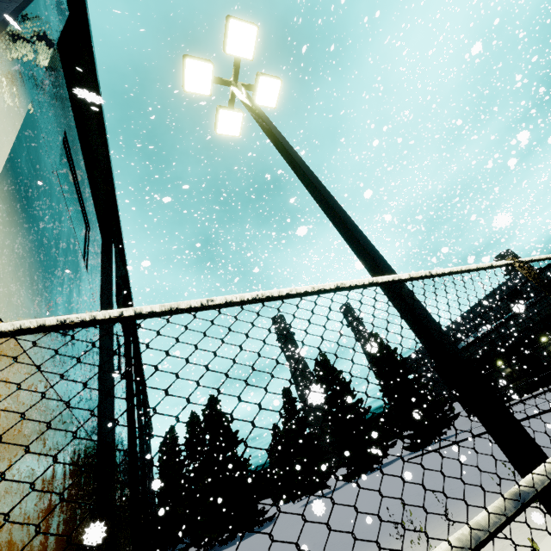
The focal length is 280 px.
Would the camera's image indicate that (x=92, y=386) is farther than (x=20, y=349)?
Yes

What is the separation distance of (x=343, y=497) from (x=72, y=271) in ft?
75.5

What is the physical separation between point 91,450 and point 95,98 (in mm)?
9793

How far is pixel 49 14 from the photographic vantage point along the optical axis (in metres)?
6.03

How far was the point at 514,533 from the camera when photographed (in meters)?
4.89

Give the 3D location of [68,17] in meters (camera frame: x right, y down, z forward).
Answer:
(-6.41, -7.98, 8.53)

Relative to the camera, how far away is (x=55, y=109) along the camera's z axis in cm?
787

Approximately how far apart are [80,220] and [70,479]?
840 centimetres

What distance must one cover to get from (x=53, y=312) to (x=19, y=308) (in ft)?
5.86

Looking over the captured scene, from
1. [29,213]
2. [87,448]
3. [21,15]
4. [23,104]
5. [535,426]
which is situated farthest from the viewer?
[535,426]

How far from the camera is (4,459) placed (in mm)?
3564

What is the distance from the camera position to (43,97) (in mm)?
6832

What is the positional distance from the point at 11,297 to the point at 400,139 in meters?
10.6

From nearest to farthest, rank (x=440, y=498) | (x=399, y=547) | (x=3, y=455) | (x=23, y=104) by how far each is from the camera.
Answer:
(x=3, y=455) → (x=23, y=104) → (x=399, y=547) → (x=440, y=498)

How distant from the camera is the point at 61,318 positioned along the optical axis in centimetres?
148

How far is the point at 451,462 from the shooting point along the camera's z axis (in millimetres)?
13930

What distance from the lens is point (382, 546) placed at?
7.20 meters

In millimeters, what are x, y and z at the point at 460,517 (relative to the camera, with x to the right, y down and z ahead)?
(4470, 5866, 6668)

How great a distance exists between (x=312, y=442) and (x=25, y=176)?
1360 inches

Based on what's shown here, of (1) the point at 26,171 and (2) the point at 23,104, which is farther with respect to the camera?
(1) the point at 26,171

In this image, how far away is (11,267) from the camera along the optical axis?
4281 millimetres

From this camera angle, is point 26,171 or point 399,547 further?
point 399,547

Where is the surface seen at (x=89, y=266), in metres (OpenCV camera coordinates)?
(-7.08, -0.34, 10.46)
